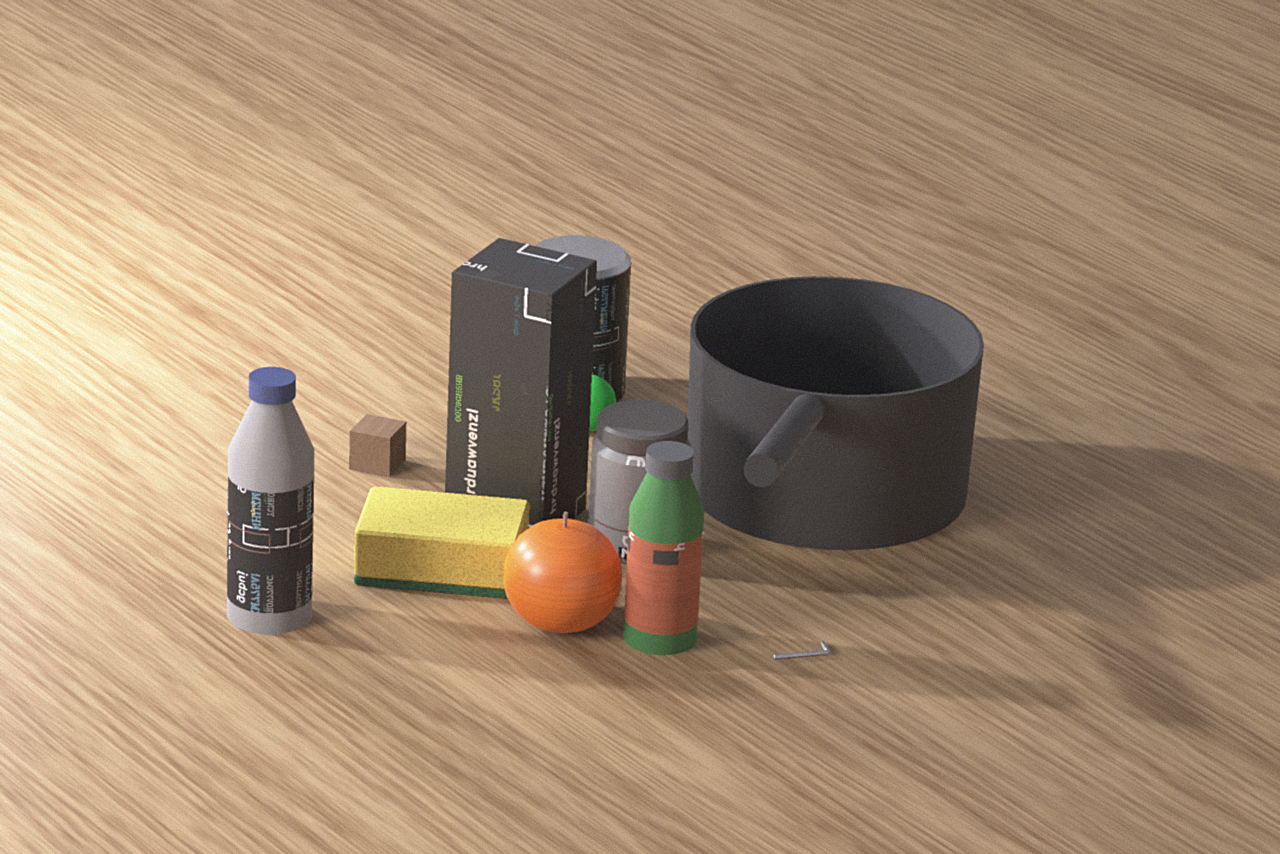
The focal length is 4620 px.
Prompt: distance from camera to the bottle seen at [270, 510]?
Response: 2.92 m

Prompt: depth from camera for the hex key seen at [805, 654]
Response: 2.96 m

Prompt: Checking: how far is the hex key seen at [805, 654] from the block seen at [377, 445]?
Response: 0.38 m

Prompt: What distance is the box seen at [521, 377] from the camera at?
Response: 3.04 m

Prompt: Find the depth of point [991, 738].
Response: 2.88 m

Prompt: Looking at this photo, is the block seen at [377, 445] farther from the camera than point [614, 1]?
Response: no

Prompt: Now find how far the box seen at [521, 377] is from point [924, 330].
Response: 0.33 m

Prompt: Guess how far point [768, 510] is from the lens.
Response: 3.10 m

